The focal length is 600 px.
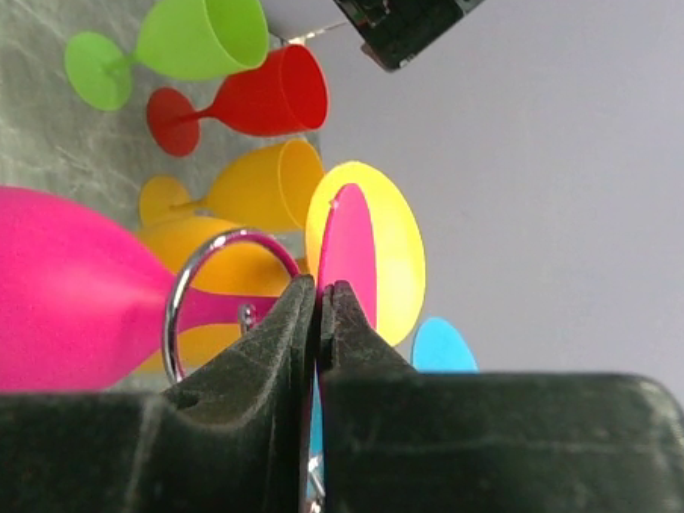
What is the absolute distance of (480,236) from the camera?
2.559ft

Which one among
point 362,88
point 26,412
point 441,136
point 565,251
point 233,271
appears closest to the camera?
point 26,412

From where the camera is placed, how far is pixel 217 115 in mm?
582

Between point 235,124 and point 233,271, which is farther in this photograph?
point 235,124

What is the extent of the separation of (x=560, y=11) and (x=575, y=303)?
0.364 meters

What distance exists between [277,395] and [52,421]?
1.80 inches

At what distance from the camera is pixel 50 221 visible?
0.182 meters

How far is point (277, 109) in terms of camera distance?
0.527 m

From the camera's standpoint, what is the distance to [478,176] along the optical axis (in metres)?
0.780

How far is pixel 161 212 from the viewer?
1.943 feet

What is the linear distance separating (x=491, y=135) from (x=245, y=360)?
0.733 m

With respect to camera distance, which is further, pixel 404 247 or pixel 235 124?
pixel 235 124

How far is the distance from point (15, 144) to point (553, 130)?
23.24 inches

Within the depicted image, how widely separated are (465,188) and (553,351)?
0.769 ft

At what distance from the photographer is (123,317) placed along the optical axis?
178mm

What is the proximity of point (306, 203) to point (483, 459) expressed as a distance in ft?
1.753

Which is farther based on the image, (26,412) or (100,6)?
(100,6)

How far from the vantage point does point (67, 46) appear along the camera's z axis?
51.7 cm

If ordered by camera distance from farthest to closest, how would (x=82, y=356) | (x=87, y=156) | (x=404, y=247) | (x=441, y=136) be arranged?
(x=441, y=136) → (x=87, y=156) → (x=404, y=247) → (x=82, y=356)

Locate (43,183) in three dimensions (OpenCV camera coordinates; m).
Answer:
(-0.246, -0.060, 0.486)

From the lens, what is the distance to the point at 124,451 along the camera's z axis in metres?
0.032

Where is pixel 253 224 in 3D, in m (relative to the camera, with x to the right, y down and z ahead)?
(-0.078, -0.029, 0.529)

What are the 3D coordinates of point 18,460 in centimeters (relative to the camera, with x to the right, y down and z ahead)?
(-1.7, 1.1, 3.2)
